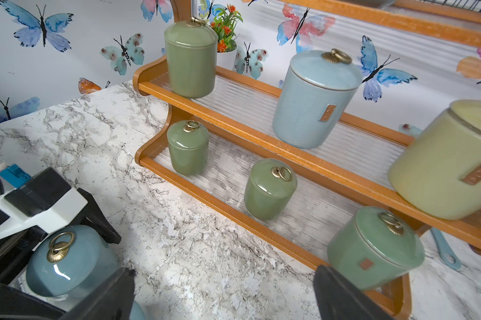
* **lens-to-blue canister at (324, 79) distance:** 0.197 metres
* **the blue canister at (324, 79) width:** 0.073 metres
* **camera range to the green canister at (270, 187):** 0.284 metres
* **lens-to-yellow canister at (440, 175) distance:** 0.182 metres
